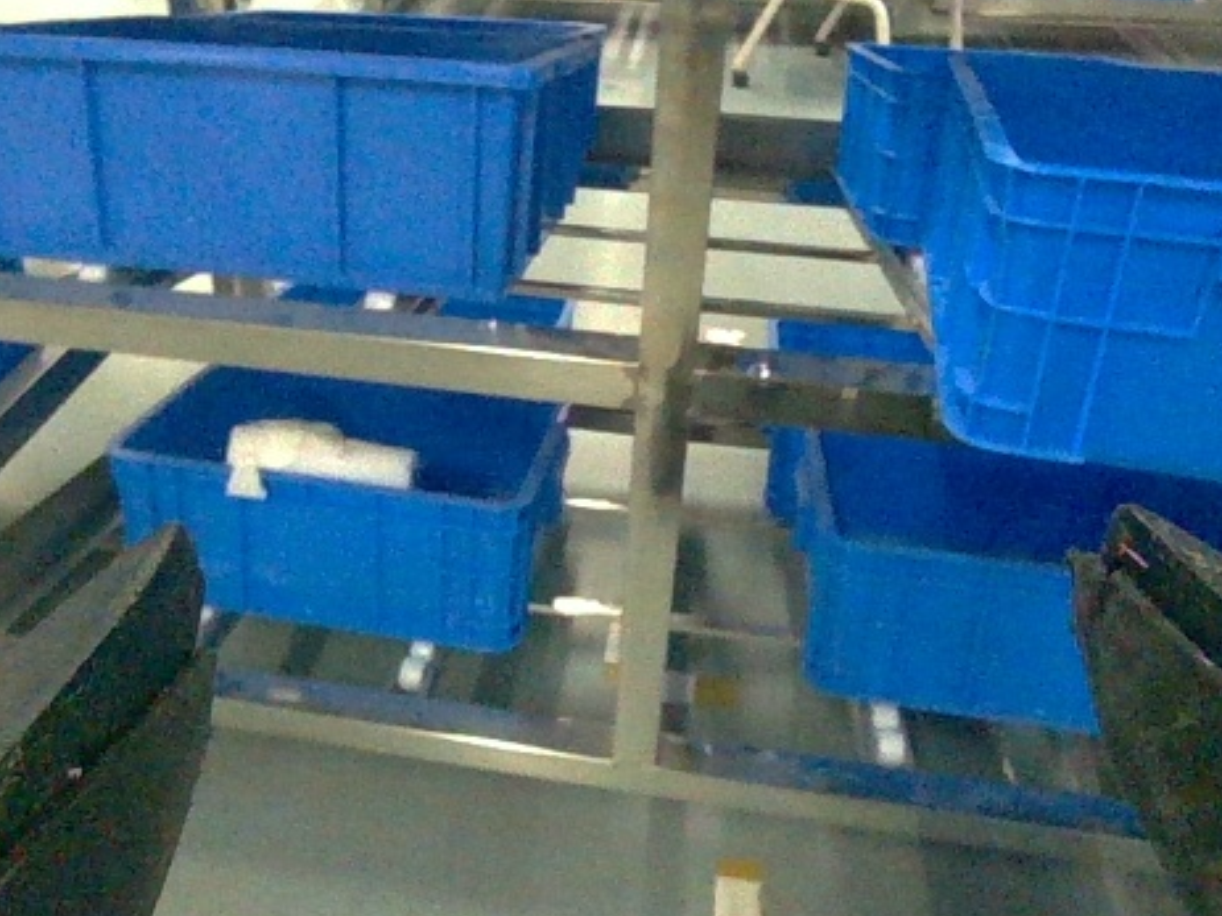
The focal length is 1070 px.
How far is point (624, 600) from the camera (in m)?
0.834
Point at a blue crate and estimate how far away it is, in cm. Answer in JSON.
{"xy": [431, 563], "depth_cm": 100.8}
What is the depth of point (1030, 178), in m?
0.533
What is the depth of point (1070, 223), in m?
0.534
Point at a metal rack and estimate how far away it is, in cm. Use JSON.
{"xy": [666, 389], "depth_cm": 73.6}
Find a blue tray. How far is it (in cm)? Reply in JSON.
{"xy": [1152, 238], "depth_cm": 52.5}
